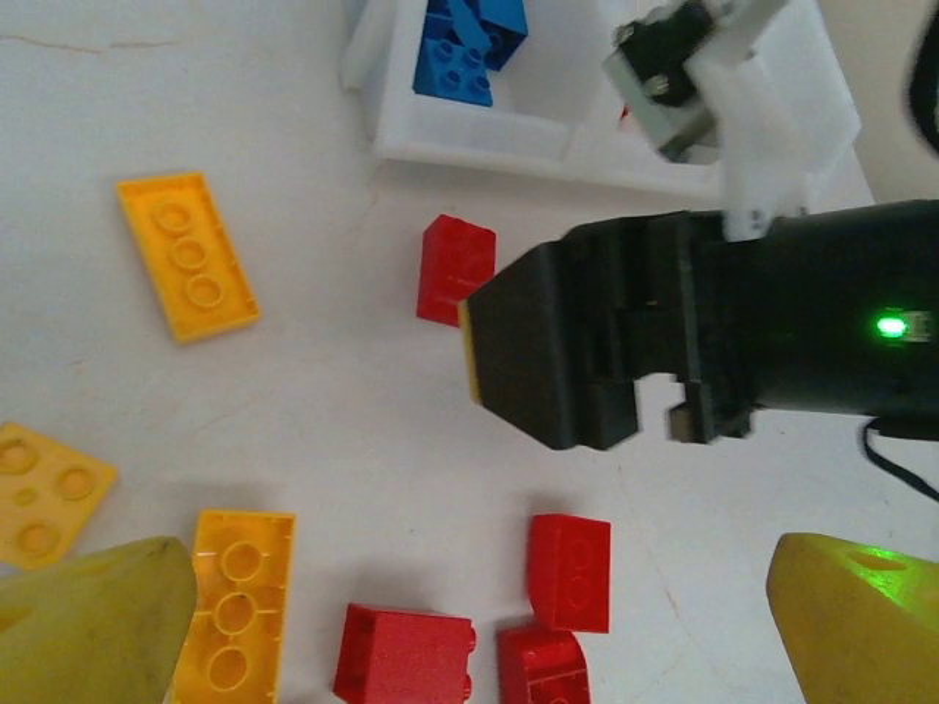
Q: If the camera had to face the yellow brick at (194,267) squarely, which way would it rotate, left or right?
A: left
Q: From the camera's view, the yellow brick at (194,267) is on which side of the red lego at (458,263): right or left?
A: left
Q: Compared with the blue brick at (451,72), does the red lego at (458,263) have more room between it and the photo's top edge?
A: yes
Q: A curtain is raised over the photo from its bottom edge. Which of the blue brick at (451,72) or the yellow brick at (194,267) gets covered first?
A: the yellow brick
